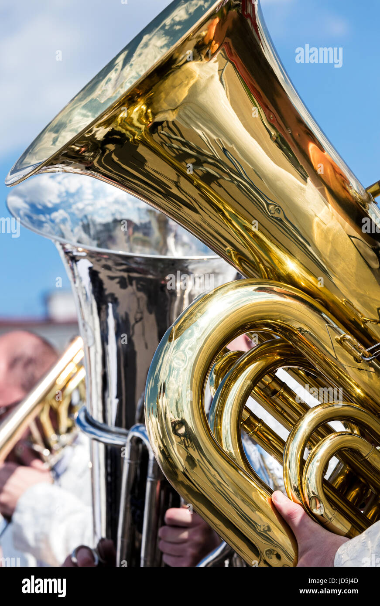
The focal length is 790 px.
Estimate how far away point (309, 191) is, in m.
0.85
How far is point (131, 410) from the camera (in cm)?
124.2
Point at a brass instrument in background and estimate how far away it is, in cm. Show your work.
Pixel: (118, 334)
Edges: (104, 183), (140, 565)
Size in pixels = sqrt((140 - 104)**2 + (565 - 183)**2) = 384 px
Real size ~ 60.0 cm
Distance from the camera = focal length * real size / size in pixels = 790 * 60.0 / 384 = 123.4 cm
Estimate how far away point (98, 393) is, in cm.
126.5
